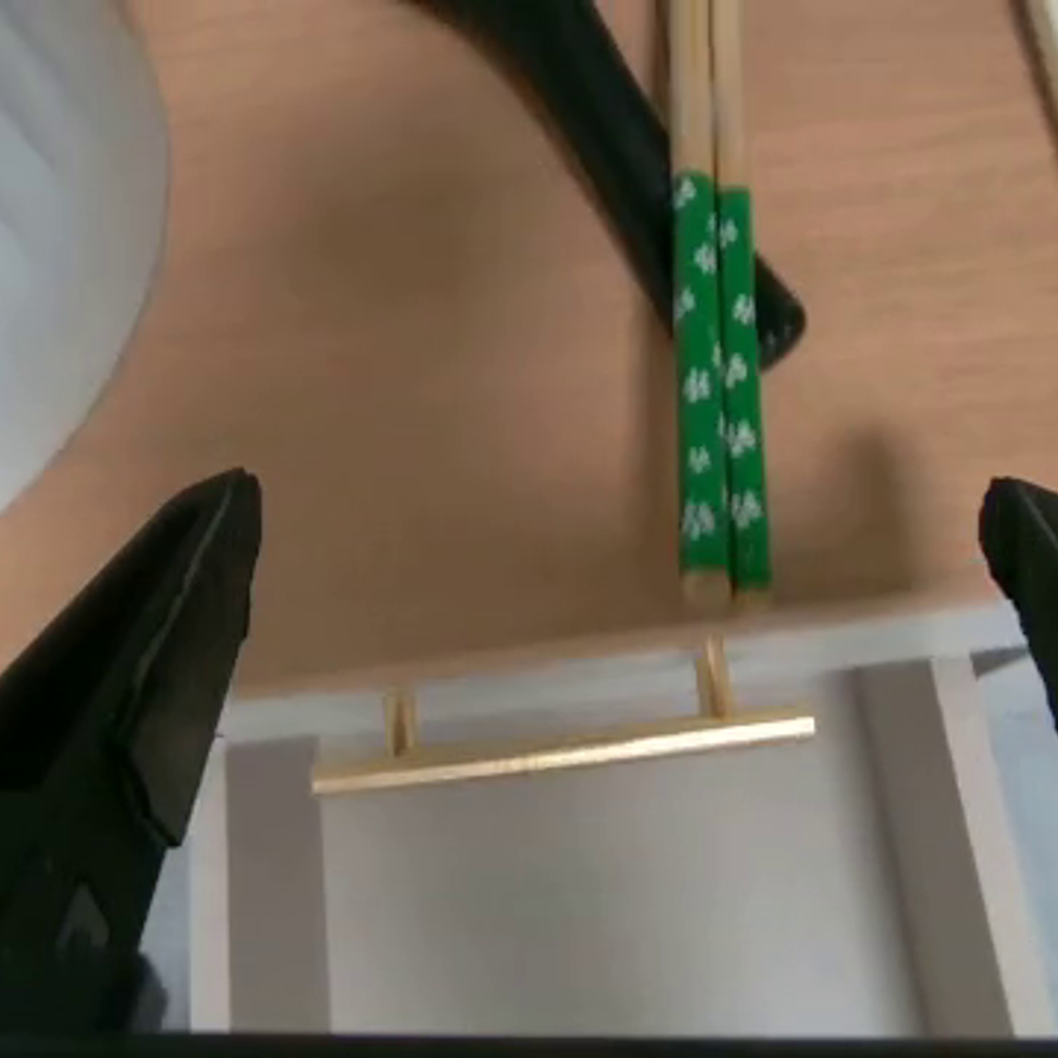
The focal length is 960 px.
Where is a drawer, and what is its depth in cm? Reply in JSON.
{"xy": [768, 891], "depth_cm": 54.0}
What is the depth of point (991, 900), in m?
0.411
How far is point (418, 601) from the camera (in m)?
0.177
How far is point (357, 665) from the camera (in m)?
0.175
